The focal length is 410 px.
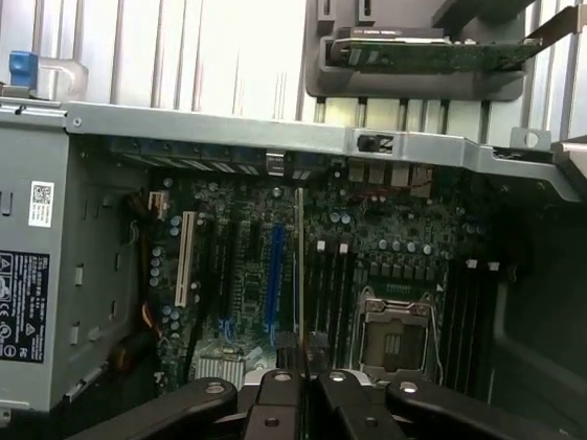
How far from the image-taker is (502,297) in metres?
0.383

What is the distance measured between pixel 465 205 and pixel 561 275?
0.339 feet

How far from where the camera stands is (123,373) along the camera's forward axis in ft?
1.012

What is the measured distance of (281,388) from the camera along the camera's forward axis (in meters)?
0.102

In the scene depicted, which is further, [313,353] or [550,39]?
[550,39]

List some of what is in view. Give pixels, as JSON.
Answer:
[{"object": "ram", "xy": [299, 267]}]

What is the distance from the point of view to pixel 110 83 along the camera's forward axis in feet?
1.270

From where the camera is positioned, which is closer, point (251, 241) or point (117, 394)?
point (117, 394)

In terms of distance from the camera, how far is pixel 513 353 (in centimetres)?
35.8

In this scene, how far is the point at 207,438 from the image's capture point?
9.4 cm

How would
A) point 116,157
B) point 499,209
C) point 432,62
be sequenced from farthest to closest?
point 499,209
point 432,62
point 116,157

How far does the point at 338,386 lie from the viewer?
10.4 cm

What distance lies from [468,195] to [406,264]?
0.086 m

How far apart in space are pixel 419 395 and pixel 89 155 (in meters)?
0.238

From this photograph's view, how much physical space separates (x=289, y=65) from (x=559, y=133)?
0.270 meters

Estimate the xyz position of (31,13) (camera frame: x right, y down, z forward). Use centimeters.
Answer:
(-25.0, -19.8, 38.3)

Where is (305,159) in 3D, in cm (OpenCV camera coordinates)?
(0.7, -3.9, 26.5)

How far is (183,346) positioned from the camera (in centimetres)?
38.2
